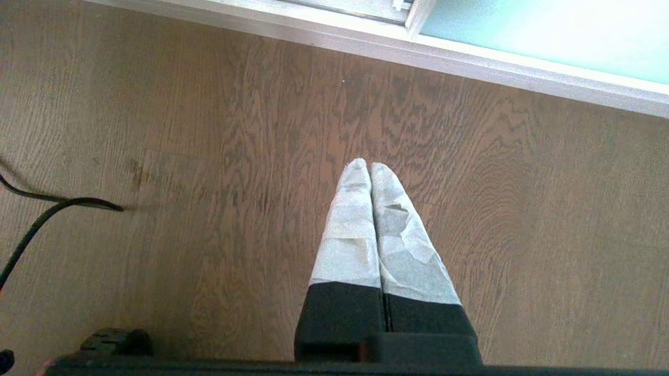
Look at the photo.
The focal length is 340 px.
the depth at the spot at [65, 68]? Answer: It's 0.534 m away.
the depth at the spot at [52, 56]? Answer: It's 0.533 m away.
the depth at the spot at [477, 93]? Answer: It's 0.539 m away.
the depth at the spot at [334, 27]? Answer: It's 0.474 m away.
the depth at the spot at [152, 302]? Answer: It's 0.552 m away.
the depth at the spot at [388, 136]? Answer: It's 0.542 m away.
